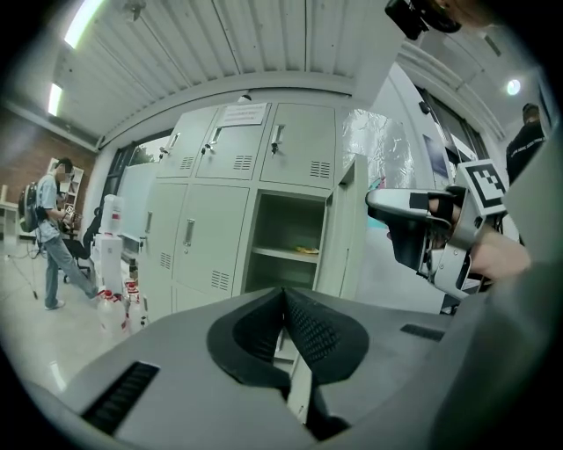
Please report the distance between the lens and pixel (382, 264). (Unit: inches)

13.5 in

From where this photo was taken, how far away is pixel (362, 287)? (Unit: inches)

13.5 in

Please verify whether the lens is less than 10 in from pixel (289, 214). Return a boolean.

false

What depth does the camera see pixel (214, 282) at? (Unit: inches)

17.6 in

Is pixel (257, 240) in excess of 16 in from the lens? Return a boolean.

true

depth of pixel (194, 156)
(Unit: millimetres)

528 mm

